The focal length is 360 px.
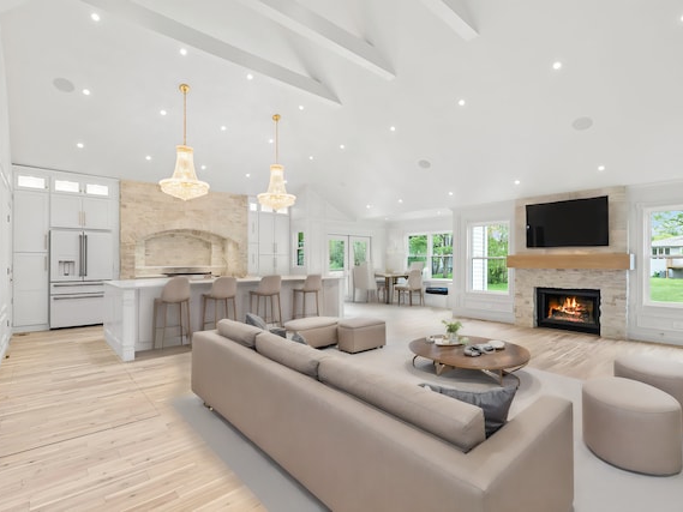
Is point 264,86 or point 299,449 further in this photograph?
point 264,86

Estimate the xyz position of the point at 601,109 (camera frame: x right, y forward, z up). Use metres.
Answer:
(3.27, 4.45, 1.84)

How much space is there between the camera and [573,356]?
4723 mm

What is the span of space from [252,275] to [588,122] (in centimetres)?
741

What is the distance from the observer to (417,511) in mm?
1275

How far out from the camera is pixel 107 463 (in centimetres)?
232

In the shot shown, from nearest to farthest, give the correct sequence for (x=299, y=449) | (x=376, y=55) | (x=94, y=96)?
(x=299, y=449)
(x=376, y=55)
(x=94, y=96)

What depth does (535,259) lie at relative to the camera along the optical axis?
6482 mm

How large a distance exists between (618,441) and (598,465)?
20 centimetres

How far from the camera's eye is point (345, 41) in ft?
13.7

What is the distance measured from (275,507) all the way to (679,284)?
6.62 metres

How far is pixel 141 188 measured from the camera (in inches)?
295

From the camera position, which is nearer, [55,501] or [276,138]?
[55,501]

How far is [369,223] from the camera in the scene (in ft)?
35.8

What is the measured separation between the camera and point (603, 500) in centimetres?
190

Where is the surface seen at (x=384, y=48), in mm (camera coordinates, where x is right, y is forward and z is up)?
(564, 4664, 2705)

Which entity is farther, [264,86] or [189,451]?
[264,86]

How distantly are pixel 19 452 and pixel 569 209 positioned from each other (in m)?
7.51

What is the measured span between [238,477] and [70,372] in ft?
10.4

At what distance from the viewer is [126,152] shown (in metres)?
6.81

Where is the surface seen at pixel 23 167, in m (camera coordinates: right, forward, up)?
(-5.52, 6.32, 1.54)

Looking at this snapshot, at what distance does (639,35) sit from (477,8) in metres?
1.60

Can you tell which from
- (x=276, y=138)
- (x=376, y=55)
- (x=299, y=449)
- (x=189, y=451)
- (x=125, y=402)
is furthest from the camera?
(x=276, y=138)
